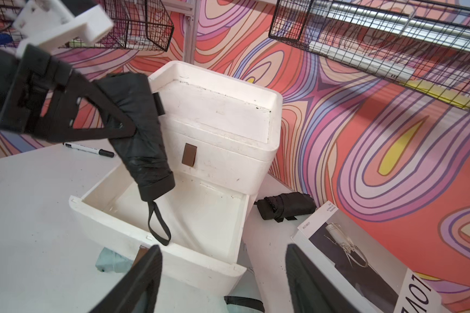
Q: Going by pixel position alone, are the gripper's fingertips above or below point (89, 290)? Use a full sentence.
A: In the picture, the gripper's fingertips are above point (89, 290).
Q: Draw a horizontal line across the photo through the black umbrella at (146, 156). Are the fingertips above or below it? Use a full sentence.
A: In the photo, the fingertips are below the black umbrella at (146, 156).
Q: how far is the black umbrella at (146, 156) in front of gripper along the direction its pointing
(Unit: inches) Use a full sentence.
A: Projected onto the approach axis, the distance from the fingertips to the black umbrella at (146, 156) comes to 6.0 in.
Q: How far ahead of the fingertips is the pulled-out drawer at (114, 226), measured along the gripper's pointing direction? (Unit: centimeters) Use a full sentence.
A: Ignoring sideways offset, the pulled-out drawer at (114, 226) is ahead of the fingertips along the approach axis by 12.5 cm.
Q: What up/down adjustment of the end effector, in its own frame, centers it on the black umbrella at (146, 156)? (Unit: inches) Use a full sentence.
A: In the gripper's frame, the vertical correction needed to align with the black umbrella at (146, 156) is 1.1 in down.
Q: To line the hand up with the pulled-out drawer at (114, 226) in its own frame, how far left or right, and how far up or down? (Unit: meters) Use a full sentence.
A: Aligning the claw with the pulled-out drawer at (114, 226) in the end effector's frame takes 0.161 m to the left and 0.122 m down.
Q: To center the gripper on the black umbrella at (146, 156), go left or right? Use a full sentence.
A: In the photo, the black umbrella at (146, 156) is found to the left of the gripper.
